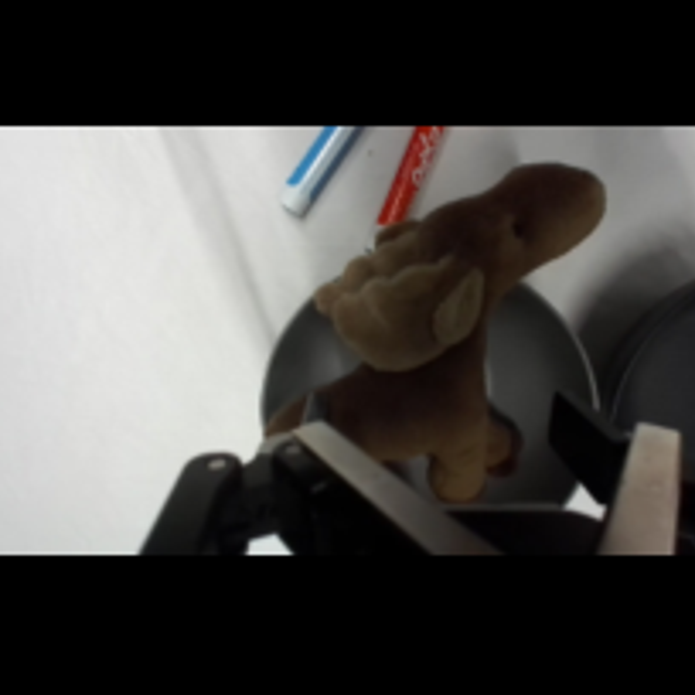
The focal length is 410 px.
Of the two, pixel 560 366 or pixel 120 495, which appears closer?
pixel 560 366

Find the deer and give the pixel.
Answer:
(437,325)

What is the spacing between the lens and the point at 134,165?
10.63 inches

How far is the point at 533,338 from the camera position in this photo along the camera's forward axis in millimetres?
220

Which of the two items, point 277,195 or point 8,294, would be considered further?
point 8,294

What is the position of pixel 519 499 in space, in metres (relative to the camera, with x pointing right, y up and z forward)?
(0.099, -0.087, 0.234)

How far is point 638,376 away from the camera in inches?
9.76

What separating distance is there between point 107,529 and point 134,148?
0.934 ft

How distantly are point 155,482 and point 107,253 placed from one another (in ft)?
0.557

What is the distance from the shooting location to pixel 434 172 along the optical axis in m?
0.243

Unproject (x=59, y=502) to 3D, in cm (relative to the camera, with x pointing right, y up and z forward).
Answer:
(-22.7, -12.3, 33.3)

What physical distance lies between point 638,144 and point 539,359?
0.133 m

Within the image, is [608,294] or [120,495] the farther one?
[120,495]

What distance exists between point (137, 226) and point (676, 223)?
1.084 ft

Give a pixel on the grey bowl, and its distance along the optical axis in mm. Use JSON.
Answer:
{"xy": [546, 369], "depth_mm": 222}

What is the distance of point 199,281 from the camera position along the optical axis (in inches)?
10.99

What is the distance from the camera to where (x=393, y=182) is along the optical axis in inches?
9.29

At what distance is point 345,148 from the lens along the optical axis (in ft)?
0.801

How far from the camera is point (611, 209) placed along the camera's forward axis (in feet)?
0.764
